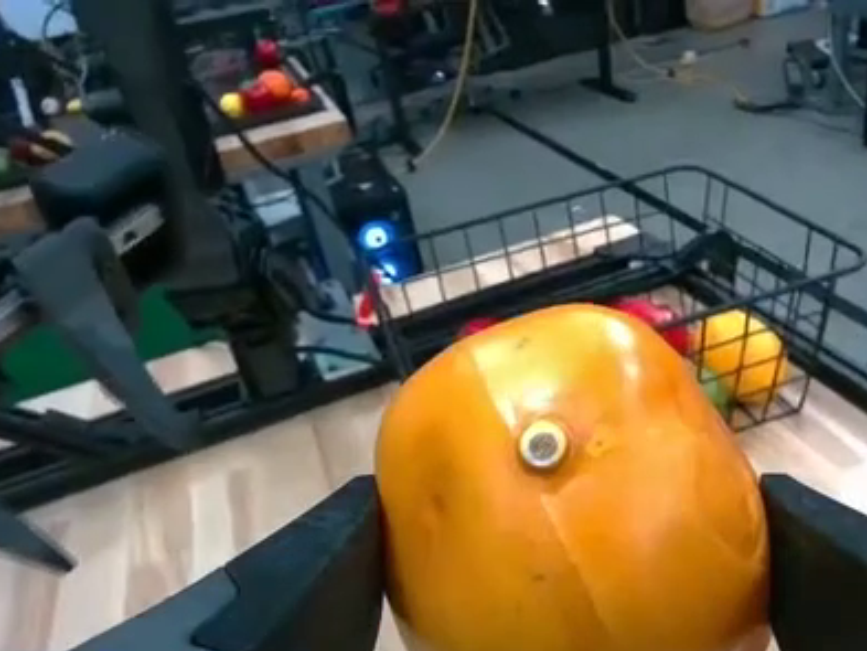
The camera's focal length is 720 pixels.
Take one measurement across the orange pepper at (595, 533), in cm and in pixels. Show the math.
Actual size ≈ 5.0 cm
Opposite edges: (386, 576), (760, 501)
Size in the image = √((760 - 386)² + (576 - 501)²) = 381 px
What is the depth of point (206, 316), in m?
0.533
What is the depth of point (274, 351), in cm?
56.5
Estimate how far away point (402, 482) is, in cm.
9.3
